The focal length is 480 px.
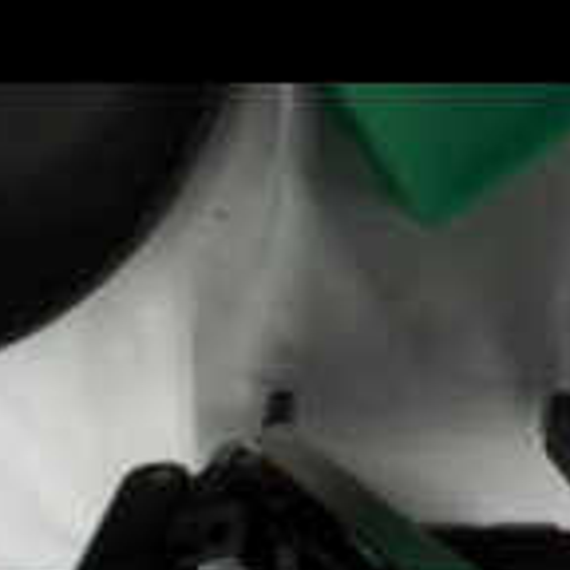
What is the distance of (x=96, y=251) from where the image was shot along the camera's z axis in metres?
0.104

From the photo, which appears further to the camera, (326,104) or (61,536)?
(61,536)

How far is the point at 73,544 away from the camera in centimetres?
18.1

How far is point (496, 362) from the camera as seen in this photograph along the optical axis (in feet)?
0.484

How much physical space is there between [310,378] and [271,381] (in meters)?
0.013

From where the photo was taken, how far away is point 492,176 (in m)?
0.092

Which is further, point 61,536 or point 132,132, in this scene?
point 61,536

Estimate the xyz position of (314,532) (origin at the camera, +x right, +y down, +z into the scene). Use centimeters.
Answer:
(0.5, 4.5, 8.3)

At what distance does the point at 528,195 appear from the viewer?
137 mm

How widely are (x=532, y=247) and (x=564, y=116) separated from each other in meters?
0.056

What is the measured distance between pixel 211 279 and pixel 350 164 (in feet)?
0.178

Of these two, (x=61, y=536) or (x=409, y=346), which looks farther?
(x=61, y=536)

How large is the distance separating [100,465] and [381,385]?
104mm

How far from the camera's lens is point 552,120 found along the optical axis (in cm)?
9.2

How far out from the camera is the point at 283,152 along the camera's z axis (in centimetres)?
14.3

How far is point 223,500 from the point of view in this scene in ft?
0.318

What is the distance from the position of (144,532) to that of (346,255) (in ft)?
0.308

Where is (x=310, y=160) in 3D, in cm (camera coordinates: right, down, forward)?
(0.8, -3.6, 14.3)

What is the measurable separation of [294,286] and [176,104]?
0.193 feet

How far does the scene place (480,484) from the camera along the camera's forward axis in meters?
0.156

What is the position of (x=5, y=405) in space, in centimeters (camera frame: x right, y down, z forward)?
(-9.6, 4.2, 17.1)
